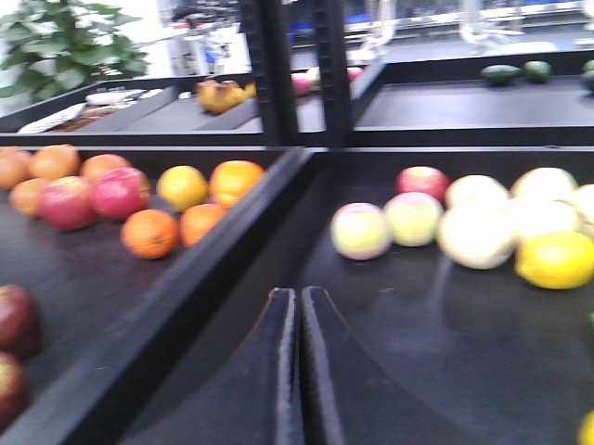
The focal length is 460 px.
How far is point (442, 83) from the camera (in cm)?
149.6
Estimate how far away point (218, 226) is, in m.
0.629
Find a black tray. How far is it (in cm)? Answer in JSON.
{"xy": [109, 301], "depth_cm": 61.8}
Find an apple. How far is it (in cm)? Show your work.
Pixel: (65, 201)
Edges: (61, 178), (71, 230)
Apparent size = √((71 − 61)² + (230 − 178)²) = 53 px
True size ≈ 9.3 cm
Depth = focal length × true size ÷ apparent size = 460 × 9.3 ÷ 53 = 80.7 cm
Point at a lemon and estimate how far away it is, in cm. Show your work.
Pixel: (553, 260)
Edges: (554, 232), (554, 288)
Apparent size = 288 − 232 = 56 px
True size ≈ 6.5 cm
Depth = focal length × true size ÷ apparent size = 460 × 6.5 ÷ 56 = 53.4 cm
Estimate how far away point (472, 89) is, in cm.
138.3
